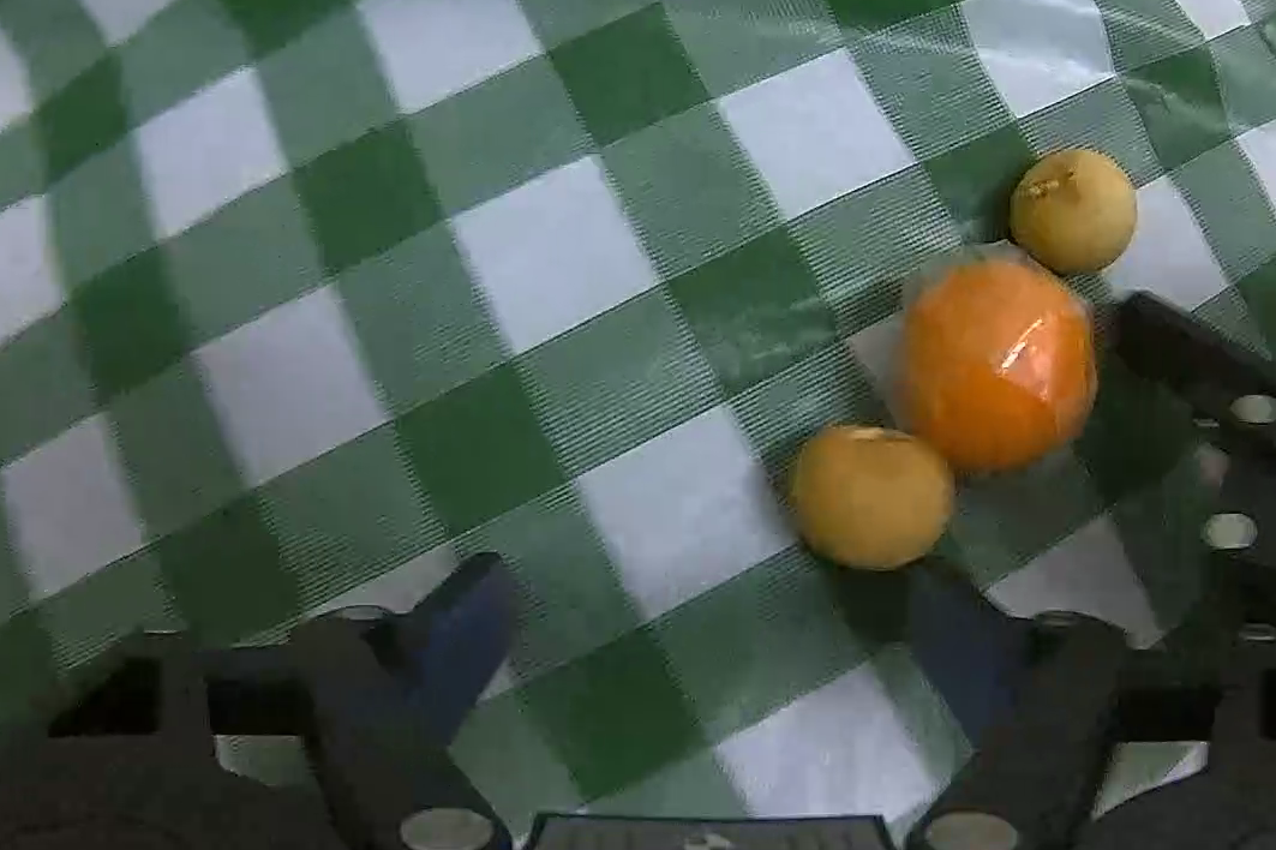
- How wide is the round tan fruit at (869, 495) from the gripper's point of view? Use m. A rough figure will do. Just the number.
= 0.03
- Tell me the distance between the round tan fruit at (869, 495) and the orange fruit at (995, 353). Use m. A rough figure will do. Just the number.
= 0.03
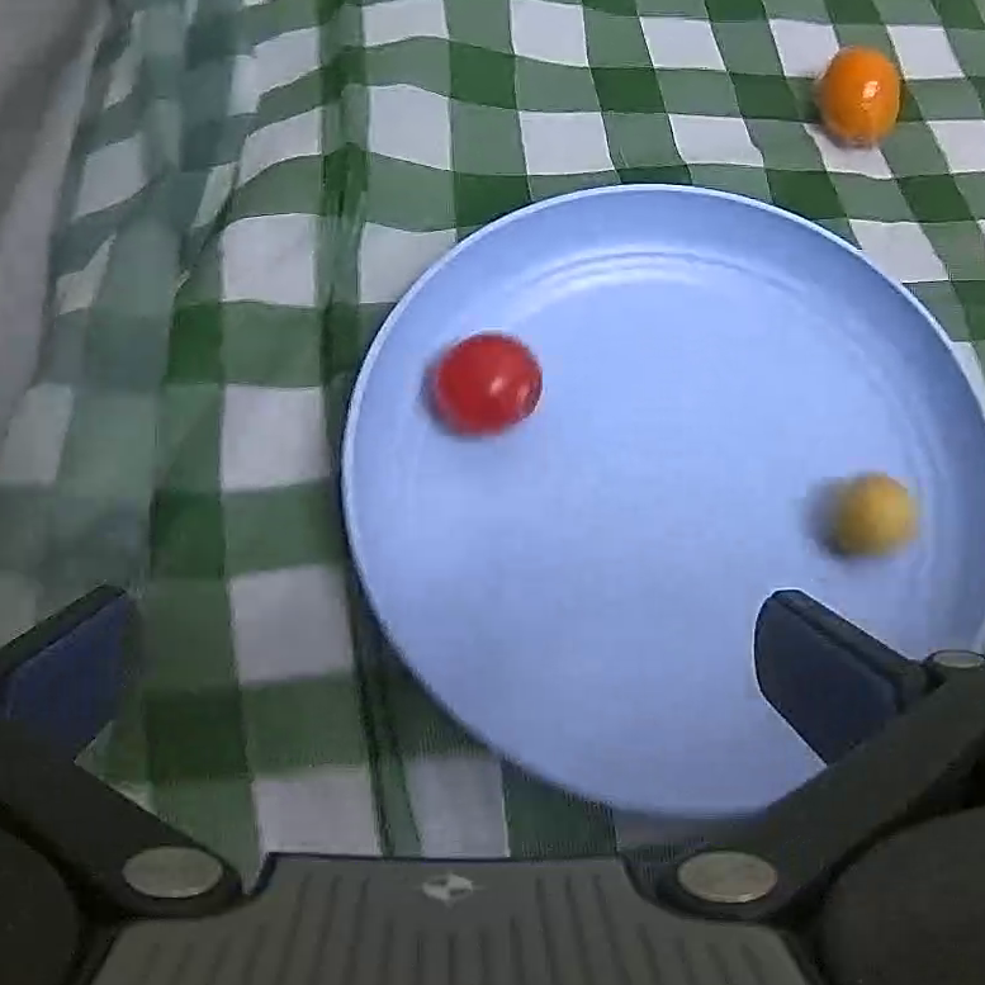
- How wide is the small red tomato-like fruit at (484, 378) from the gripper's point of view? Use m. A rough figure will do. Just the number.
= 0.03
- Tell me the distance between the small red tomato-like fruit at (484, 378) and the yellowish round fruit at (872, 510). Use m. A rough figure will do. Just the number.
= 0.12
